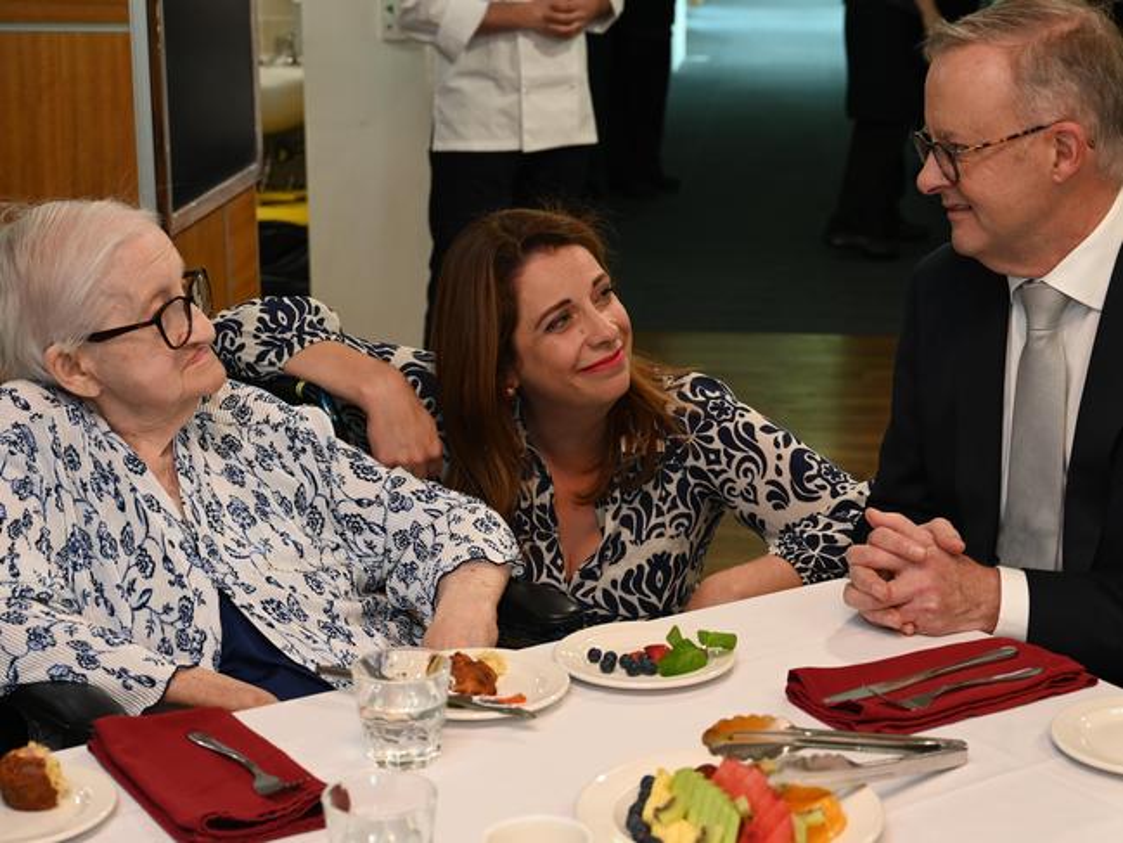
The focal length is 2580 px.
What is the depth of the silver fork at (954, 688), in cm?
239.6
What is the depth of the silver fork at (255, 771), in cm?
224.6
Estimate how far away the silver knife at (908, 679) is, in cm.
242.8
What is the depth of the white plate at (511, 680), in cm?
243.6
